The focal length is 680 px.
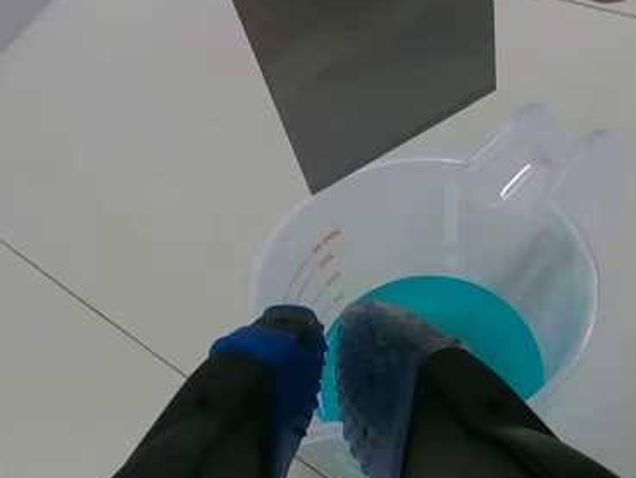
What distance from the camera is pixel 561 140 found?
0.30m

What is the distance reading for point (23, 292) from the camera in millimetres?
335

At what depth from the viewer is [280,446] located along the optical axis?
0.349ft

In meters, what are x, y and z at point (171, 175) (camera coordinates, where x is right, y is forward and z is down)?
(-0.077, 0.355, -0.033)

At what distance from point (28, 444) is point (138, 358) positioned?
0.06m

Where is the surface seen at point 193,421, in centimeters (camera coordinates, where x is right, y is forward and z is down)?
(-1.6, 8.3, 2.3)

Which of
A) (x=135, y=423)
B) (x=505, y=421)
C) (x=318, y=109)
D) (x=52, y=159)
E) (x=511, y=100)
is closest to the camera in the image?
(x=505, y=421)

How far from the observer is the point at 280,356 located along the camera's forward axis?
0.335ft

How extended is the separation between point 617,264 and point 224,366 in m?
0.22

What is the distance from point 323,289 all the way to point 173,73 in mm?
209

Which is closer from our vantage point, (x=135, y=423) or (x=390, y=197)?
(x=390, y=197)

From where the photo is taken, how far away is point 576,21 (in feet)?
1.15

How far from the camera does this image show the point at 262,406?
0.10 metres

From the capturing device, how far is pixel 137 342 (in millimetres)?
304

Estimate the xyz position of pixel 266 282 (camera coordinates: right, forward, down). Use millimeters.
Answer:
(-17, 223, 14)

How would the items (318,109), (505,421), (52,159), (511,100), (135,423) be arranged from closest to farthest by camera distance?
(505,421)
(318,109)
(135,423)
(511,100)
(52,159)

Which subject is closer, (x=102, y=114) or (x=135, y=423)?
(x=135, y=423)

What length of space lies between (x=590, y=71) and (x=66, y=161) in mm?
273

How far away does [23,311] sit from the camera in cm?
32.9

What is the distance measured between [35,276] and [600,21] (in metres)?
0.31

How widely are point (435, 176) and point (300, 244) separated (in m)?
0.05

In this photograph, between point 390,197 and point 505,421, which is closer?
point 505,421

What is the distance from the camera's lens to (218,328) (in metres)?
0.30
